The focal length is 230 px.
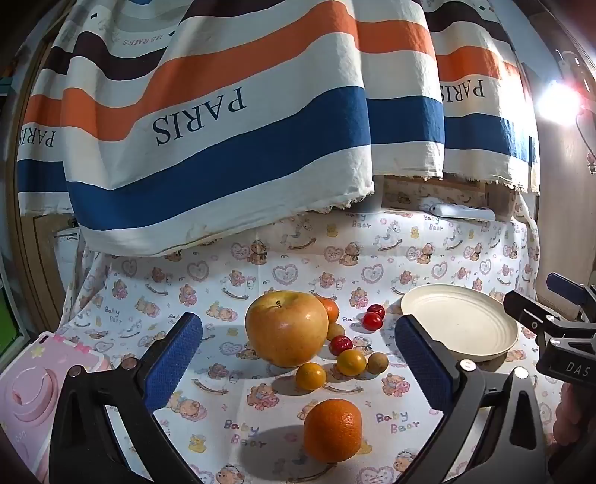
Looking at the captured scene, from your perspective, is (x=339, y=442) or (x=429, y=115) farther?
(x=429, y=115)

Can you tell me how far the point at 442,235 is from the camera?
315 mm

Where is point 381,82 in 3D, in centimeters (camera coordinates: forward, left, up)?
(22.7, -11.1, 21.8)

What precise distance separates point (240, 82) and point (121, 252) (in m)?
0.25

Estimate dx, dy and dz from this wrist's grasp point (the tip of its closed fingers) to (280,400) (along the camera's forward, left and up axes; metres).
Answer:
(0.046, 0.015, -0.104)

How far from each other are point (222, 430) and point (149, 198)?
26.1 centimetres

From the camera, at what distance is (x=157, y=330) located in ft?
0.86

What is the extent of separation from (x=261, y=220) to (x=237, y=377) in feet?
0.55

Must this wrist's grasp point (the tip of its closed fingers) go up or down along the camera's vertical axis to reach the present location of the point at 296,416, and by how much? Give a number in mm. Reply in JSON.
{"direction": "down", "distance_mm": 110}

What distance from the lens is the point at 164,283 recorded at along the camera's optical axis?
1.011ft

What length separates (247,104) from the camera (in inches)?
8.63

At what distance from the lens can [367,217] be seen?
0.31 m

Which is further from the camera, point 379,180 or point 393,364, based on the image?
point 379,180

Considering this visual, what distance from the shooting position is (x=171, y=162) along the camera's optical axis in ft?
0.76

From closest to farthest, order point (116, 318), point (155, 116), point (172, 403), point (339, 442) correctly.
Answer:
point (339, 442)
point (172, 403)
point (155, 116)
point (116, 318)

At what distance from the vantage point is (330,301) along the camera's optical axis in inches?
11.55

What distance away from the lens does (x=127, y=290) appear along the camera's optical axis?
29.7 centimetres

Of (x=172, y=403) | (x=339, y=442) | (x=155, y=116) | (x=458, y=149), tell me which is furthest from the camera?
(x=458, y=149)

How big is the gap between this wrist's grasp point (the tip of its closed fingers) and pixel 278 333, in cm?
7.3

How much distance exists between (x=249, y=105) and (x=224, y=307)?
27.2cm

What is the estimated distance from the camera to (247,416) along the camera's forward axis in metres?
0.16

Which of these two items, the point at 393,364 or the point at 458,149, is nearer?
the point at 393,364

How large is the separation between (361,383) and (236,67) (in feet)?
1.26

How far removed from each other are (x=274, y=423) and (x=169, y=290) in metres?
0.25

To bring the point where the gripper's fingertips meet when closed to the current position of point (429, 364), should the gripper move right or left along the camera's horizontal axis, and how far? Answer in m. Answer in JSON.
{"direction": "right", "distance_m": 0.050}

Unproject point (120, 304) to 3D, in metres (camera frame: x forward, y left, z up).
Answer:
(0.287, 0.292, -0.092)

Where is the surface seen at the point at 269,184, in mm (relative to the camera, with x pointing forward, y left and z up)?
(236, 29, 68)
